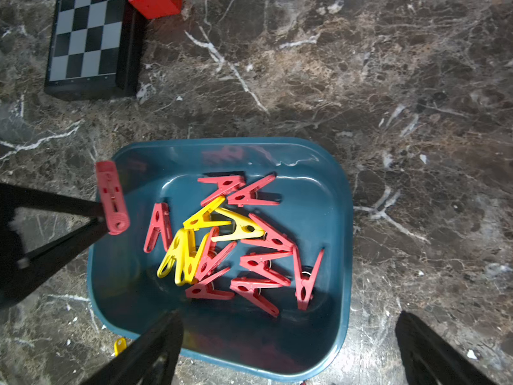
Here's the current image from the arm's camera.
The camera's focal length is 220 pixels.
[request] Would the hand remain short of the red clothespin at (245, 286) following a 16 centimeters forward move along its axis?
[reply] no
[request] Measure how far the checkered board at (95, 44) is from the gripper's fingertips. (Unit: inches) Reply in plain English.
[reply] The distance from the fingertips to the checkered board at (95, 44) is 15.8 inches.
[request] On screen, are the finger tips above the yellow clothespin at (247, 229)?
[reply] No.
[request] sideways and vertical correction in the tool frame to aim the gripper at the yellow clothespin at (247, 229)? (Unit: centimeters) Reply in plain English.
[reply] In gripper coordinates, pointing the fingers straight at the yellow clothespin at (247, 229) calls for a shift of 4.4 centimeters left and 4.2 centimeters down.
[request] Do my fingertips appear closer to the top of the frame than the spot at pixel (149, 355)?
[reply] Yes.
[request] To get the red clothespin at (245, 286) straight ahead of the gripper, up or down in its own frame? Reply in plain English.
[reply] In gripper coordinates, pointing straight at the red clothespin at (245, 286) requires the gripper to move down.
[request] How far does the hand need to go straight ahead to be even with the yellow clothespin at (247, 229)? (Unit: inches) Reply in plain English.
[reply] Along the gripper's pointing direction, the yellow clothespin at (247, 229) lies ahead of the fingertips by 5.0 inches.
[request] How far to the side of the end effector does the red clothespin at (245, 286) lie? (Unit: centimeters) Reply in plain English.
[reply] The sideways correction needed to align the end effector with the red clothespin at (245, 286) is 4.5 centimeters left.
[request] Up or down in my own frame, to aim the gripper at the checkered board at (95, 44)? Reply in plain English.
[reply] In the gripper's own frame, pointing straight at the checkered board at (95, 44) requires the gripper to move up.
